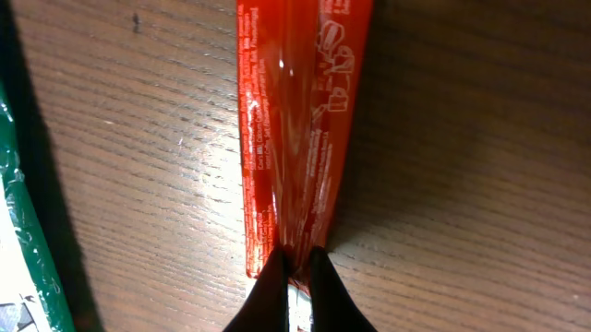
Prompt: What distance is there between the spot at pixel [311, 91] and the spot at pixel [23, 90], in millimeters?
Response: 90 millimeters.

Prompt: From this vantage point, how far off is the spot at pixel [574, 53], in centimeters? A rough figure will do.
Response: 7 centimeters.

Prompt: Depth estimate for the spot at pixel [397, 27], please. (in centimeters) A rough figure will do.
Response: 7 centimeters.

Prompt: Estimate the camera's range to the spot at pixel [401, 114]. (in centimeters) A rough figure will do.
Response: 8 centimeters.

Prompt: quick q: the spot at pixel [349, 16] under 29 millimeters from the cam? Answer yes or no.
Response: No.

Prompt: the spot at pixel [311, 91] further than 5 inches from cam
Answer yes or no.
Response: No.

